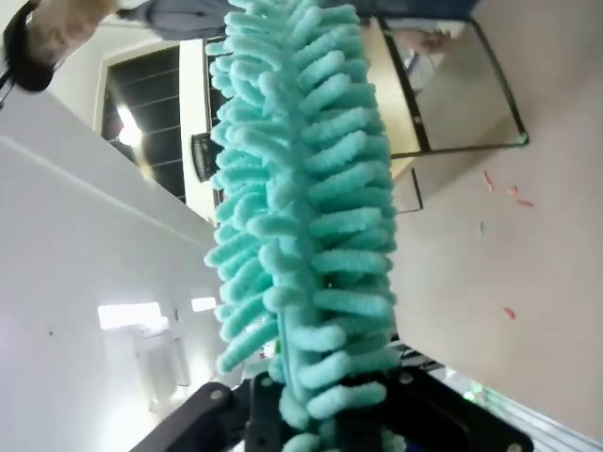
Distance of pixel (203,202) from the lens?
About 218.2 in
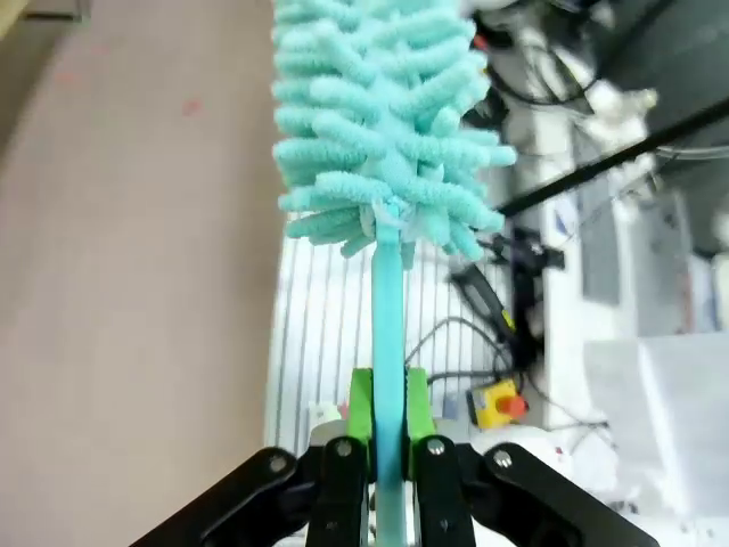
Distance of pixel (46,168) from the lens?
About 15.3 in
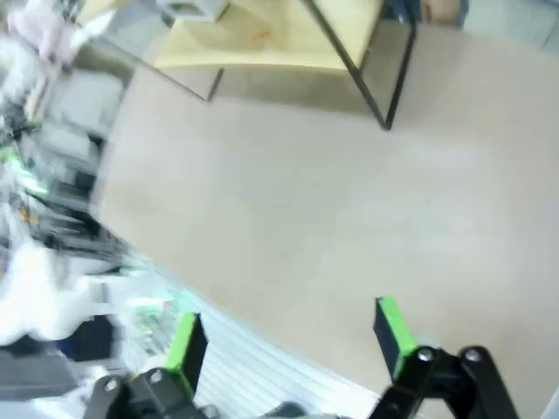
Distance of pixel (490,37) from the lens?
About 14.3 in
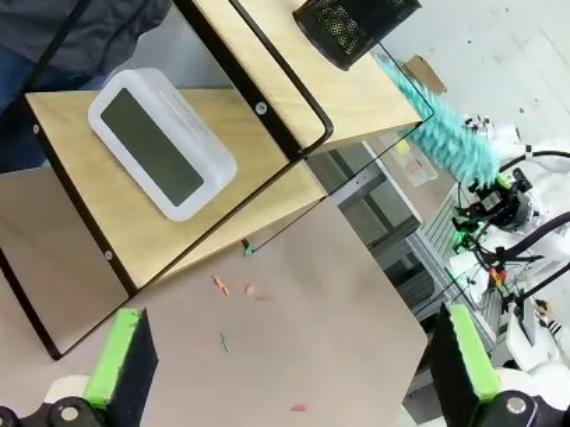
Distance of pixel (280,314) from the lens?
About 30.2 in
